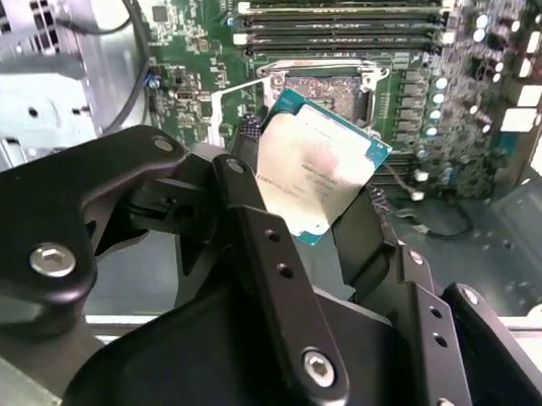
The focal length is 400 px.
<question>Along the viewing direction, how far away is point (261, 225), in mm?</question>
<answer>Roughly 88mm.</answer>
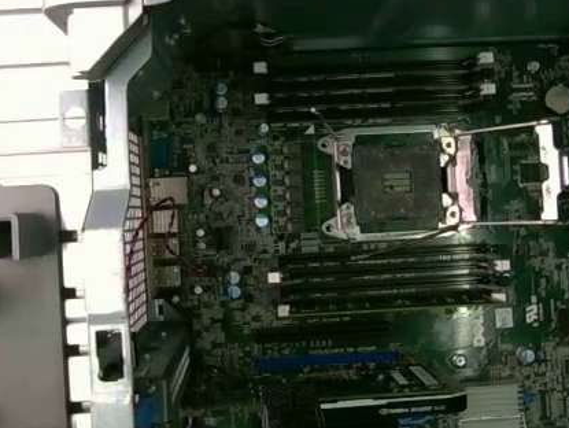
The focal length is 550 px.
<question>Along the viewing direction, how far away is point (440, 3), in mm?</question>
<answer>Roughly 283mm.</answer>
